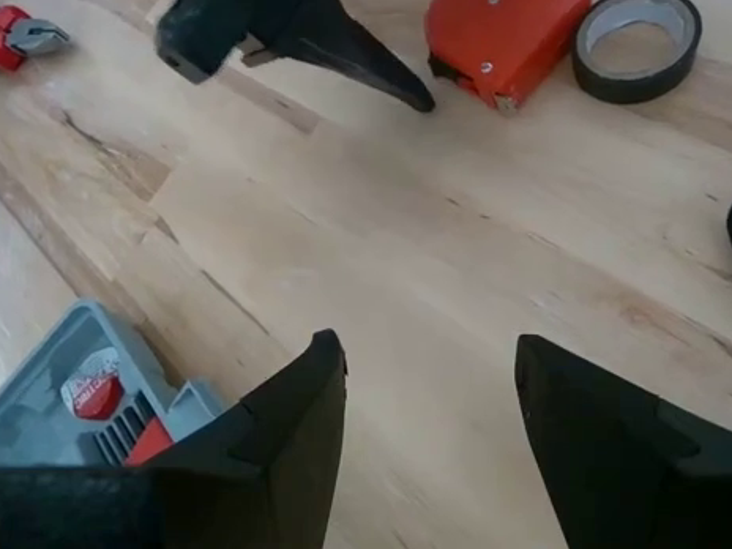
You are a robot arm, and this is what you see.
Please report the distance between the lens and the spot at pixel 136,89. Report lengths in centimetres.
about 31.5 centimeters
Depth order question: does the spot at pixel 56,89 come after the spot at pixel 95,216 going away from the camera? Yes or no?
yes
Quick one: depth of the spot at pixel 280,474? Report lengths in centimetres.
about 6.2 centimeters
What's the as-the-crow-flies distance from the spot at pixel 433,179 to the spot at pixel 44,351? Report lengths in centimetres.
about 19.7 centimeters
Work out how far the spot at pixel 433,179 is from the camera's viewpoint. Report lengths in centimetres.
about 21.1 centimeters
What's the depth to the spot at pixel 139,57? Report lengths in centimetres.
about 32.3 centimeters
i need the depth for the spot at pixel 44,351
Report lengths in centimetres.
about 24.7 centimeters
